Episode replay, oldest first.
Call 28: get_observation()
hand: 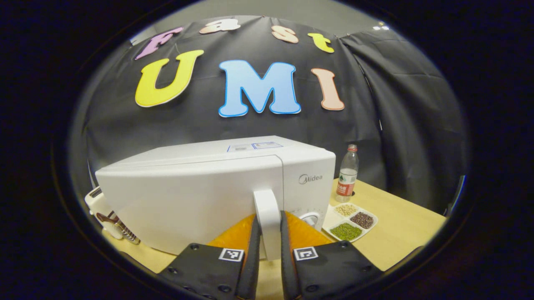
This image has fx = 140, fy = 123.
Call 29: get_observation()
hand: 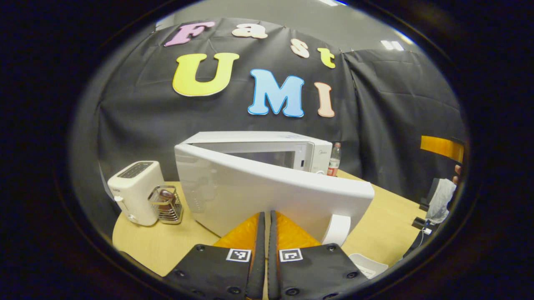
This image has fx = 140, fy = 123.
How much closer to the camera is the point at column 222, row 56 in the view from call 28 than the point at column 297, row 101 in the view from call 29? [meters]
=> 0.348
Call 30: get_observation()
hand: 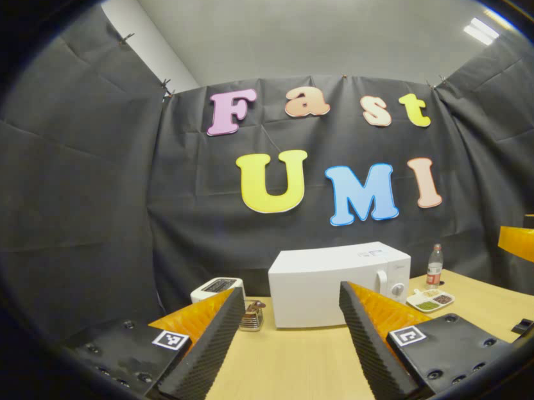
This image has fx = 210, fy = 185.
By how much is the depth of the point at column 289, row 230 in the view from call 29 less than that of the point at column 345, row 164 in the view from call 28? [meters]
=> 0.289
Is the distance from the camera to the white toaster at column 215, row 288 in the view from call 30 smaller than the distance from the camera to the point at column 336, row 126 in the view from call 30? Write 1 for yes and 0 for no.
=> 1
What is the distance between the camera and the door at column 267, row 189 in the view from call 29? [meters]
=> 0.136
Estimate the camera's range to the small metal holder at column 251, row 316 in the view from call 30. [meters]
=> 0.577
